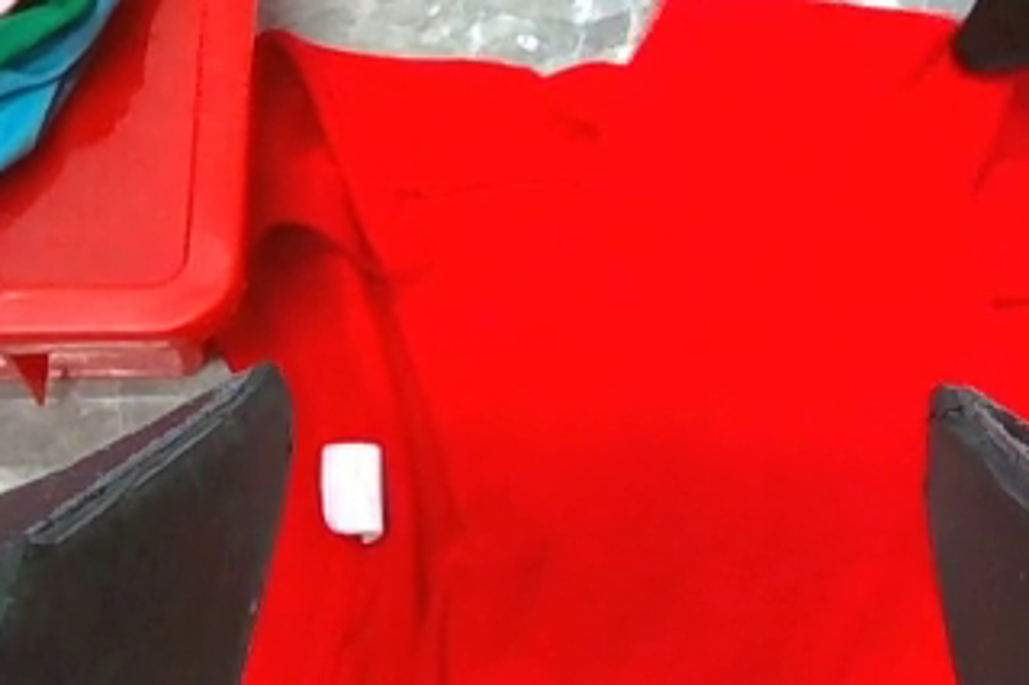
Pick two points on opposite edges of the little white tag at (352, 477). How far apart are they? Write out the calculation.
Real span ≈ 2.6 cm
Endpoints: (352, 445), (352, 535)
Apparent span = 535 − 445 = 90 px
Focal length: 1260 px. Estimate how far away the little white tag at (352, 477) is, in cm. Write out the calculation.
Depth = focal length × real span / apparent span = 1260 × 2.6 / 90 = 36.4 cm
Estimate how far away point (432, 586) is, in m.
0.357
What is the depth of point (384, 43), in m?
0.444
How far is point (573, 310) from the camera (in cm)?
40.2
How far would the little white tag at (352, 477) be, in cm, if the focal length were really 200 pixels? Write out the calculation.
Depth = focal length × real span / apparent span = 200 × 2.6 / 90 = 5.8 cm
